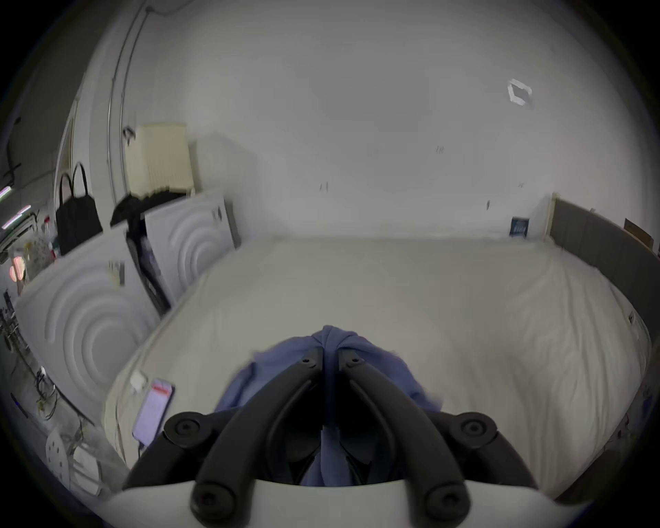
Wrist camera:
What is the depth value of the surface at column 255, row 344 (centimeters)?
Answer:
41.0
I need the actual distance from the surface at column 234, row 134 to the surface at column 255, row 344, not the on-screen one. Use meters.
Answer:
1.211
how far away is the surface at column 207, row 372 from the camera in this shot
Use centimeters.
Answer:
33.2
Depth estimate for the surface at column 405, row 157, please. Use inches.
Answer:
34.7
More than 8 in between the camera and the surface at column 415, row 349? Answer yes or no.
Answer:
Yes
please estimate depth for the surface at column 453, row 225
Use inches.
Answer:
38.8
